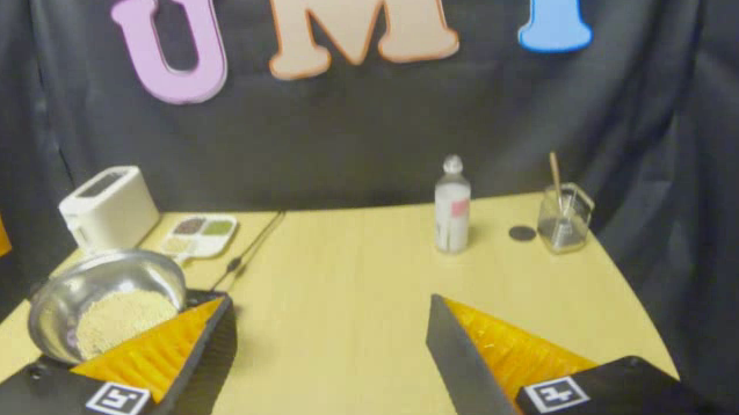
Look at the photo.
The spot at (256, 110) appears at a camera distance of 0.71 m.
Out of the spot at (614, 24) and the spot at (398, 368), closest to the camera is the spot at (398, 368).
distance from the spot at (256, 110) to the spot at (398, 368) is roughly 0.60 m
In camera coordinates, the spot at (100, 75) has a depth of 0.62 m.
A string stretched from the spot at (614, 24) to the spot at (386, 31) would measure 0.50 m.
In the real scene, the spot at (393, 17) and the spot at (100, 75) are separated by 0.65 m, point to point.
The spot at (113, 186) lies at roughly 0.64 m from the camera.
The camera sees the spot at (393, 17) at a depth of 0.60 m.
